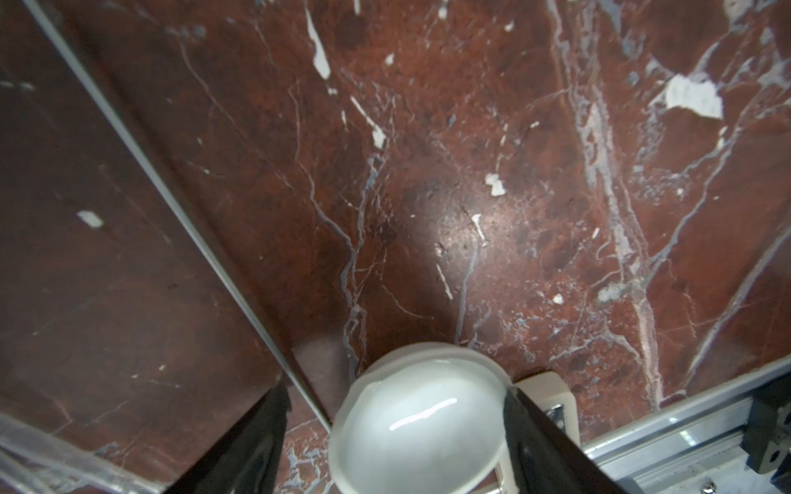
### Can you tell me the distance from the gripper's fingers to the small white round dish at column 419, row 419?
Distance from the fingertips to the small white round dish at column 419, row 419: 1.2 centimeters.

